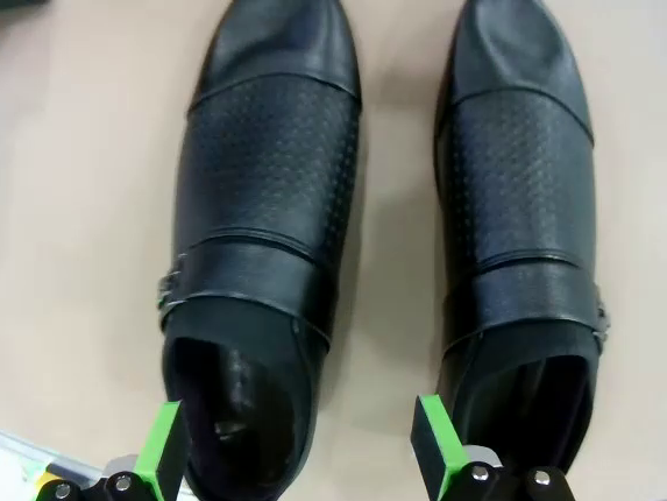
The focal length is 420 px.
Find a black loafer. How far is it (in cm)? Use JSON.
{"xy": [249, 291], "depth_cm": 14.6}
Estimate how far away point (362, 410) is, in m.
0.26
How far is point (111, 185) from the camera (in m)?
0.24
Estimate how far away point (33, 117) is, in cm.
23.0
